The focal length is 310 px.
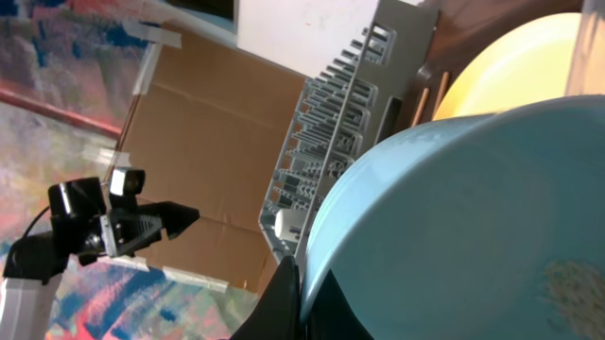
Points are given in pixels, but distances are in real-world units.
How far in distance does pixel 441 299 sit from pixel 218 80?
107.9 cm

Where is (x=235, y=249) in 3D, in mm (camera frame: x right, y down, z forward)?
(-230, 292, 1104)

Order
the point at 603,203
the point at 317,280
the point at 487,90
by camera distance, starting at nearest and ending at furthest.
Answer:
the point at 317,280
the point at 603,203
the point at 487,90

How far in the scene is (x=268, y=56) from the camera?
1.097m

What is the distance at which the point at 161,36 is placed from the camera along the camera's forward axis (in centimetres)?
104.9

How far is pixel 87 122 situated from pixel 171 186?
0.343 meters

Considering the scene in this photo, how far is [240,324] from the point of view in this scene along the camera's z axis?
3.655 ft

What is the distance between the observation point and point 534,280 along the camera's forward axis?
119 mm

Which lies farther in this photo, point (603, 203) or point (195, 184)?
point (195, 184)

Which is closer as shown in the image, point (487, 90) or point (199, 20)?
point (487, 90)

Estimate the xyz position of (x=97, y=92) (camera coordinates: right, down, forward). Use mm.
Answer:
(-673, -256, 1014)

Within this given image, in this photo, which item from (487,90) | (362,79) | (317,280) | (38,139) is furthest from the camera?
(38,139)

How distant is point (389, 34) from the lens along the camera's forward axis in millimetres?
480

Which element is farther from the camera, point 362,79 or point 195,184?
point 195,184

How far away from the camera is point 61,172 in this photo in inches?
39.25

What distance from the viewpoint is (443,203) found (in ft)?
0.392

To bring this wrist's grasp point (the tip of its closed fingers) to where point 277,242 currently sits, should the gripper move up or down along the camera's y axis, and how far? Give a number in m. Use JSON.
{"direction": "down", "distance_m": 0.124}

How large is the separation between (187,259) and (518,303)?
1.094 metres

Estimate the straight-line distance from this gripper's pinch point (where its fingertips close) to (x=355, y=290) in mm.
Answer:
37

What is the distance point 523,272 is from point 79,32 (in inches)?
51.14

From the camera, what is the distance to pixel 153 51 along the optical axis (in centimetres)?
104.4

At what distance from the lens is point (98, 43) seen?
101.4cm

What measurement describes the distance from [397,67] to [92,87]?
100.5 centimetres

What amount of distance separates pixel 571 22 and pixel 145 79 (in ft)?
3.636

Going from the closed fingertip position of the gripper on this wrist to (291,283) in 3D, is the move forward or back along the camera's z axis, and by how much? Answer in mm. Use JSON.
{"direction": "back", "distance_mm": 19}

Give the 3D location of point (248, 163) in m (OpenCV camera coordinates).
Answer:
(-0.186, -0.018, 1.107)

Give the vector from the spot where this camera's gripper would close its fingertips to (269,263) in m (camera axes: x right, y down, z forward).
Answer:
(-0.104, 0.298, 0.976)
